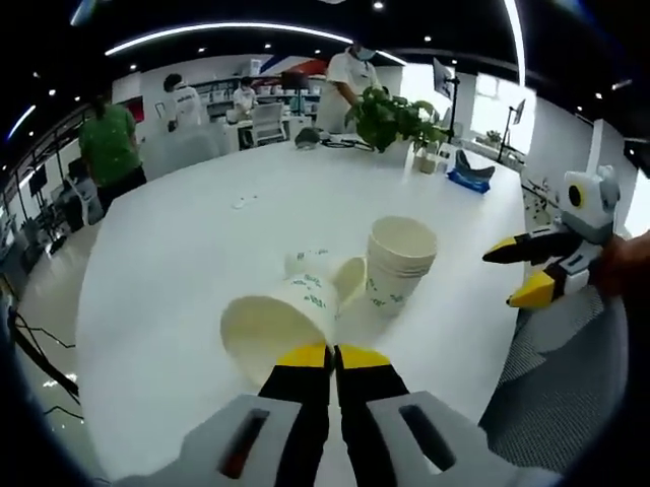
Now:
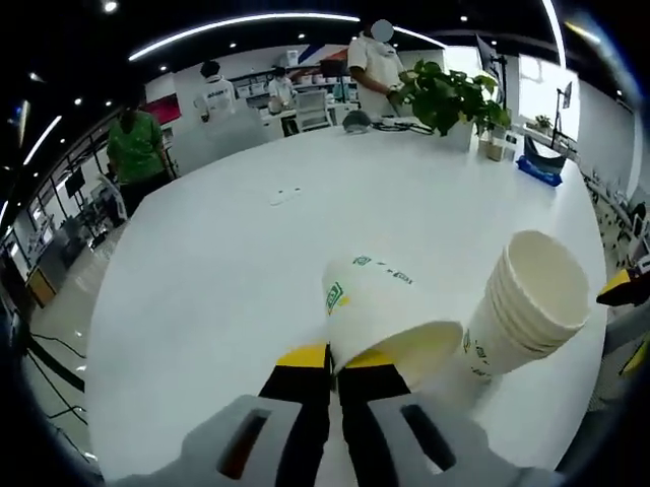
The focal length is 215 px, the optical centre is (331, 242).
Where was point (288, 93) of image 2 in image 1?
[250, 103]
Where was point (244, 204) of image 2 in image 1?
[212, 207]
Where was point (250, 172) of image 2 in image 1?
[214, 181]
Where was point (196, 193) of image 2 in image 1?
[167, 197]
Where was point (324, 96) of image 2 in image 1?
[280, 108]
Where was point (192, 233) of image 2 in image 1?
[170, 230]
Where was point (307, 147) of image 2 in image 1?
[262, 160]
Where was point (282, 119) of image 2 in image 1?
[239, 129]
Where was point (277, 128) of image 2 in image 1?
[233, 138]
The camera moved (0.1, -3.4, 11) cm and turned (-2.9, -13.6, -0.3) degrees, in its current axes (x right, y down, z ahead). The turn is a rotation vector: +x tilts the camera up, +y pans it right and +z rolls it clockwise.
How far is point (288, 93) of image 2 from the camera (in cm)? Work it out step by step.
Match in image 1: (250, 103)
Lens distortion: too large to triangulate
Depth ≈ 262.3 cm
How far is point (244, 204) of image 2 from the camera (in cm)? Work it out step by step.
Match in image 1: (212, 207)
Lens distortion: too large to triangulate
Depth ≈ 40.4 cm
